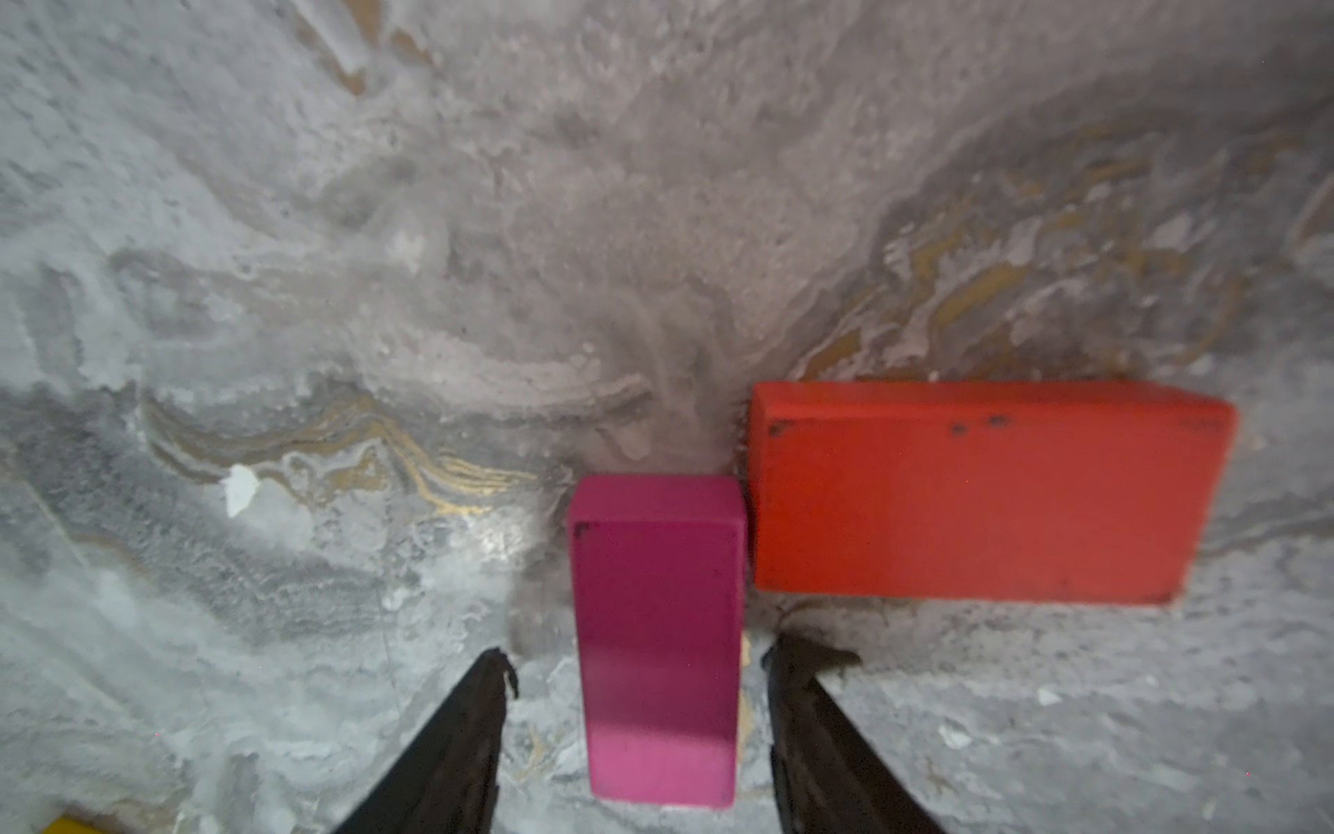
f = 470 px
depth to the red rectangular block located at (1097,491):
6.3 cm
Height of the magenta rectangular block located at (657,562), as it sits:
1.6 cm
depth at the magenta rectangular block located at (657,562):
7.4 cm
